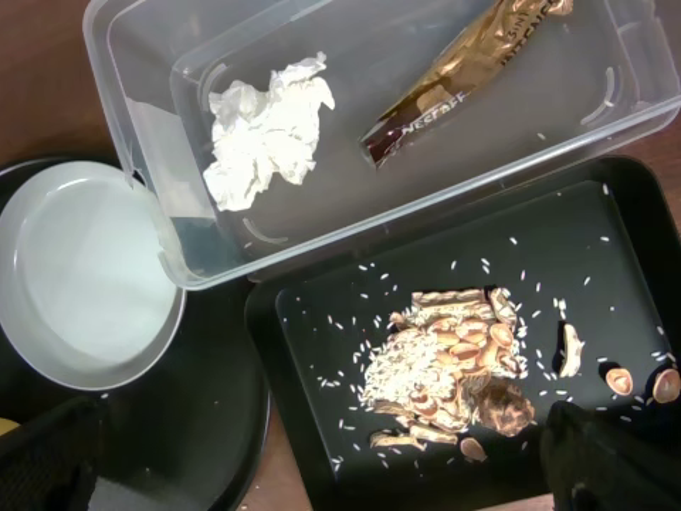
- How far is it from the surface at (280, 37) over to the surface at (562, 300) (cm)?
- 28.2 centimeters
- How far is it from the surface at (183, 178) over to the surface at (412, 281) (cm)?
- 17.7 centimeters
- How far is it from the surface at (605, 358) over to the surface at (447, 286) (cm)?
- 11.4 centimeters
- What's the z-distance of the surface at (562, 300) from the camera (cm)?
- Looks like 32.1 centimeters.
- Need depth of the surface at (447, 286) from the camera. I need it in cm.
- It's about 33.4 centimeters away.
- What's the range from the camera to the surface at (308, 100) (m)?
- Maybe 0.309 meters.
